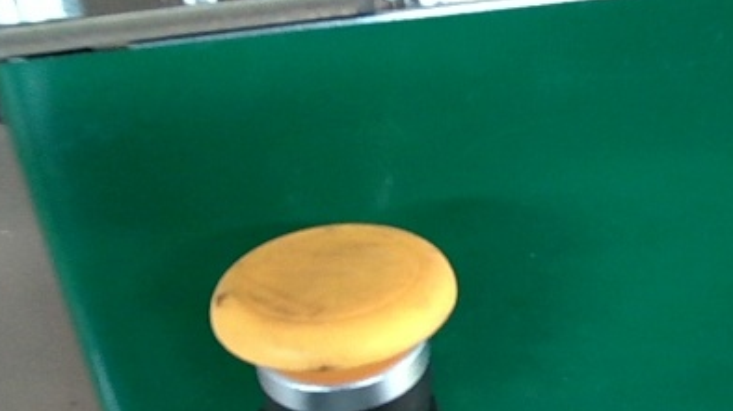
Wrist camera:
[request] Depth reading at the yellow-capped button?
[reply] 10.6 cm
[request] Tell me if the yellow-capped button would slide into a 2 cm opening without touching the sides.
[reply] no
